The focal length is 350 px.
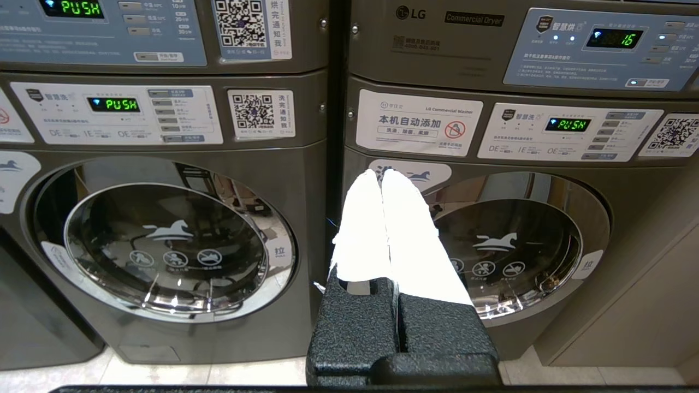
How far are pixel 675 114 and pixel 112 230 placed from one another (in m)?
1.08

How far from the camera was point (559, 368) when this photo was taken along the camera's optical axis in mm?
1278

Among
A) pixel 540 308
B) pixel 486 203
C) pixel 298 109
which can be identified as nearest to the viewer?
pixel 298 109

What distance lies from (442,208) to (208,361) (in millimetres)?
937

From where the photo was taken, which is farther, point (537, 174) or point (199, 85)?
point (537, 174)

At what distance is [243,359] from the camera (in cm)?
117.5

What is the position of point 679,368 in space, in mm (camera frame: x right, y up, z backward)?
(1251, -639, -1327)

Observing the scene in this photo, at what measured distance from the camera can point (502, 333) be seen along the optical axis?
3.464 feet

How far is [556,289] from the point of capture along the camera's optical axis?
899mm

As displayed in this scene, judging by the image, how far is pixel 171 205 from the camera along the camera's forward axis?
71.4 cm

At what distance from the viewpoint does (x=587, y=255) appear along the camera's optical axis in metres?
0.82

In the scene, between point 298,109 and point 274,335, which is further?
point 274,335

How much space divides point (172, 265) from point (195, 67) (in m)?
0.51

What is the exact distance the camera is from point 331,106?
2.071 ft

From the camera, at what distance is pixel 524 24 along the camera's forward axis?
467 mm

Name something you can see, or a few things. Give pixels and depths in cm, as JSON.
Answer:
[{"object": "beige wall panel", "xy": [645, 295], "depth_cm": 98.2}]

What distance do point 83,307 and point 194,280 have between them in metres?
0.32

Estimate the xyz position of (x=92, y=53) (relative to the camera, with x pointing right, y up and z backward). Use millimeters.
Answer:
(-355, 202, -485)
